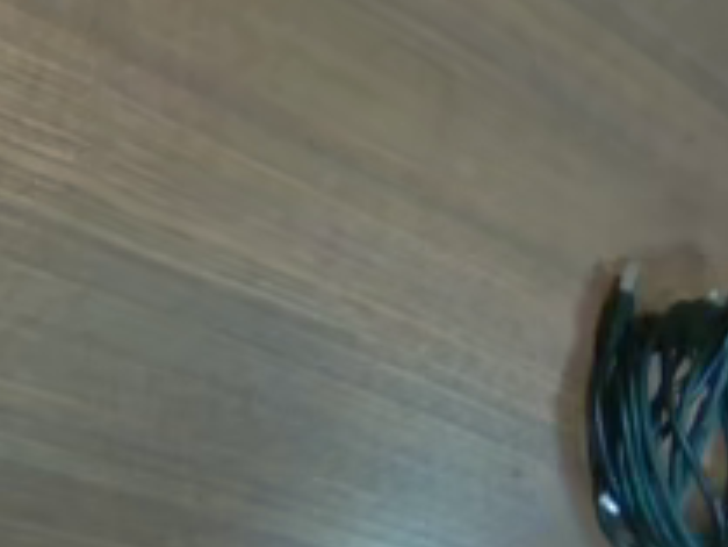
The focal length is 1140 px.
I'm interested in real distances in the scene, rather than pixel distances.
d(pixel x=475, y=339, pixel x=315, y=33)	11.6 cm
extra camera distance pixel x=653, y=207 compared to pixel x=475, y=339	7.7 cm
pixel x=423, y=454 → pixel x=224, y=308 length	8.9 cm
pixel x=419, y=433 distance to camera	37.6 cm
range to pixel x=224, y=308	32.9 cm
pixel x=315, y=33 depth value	36.6 cm
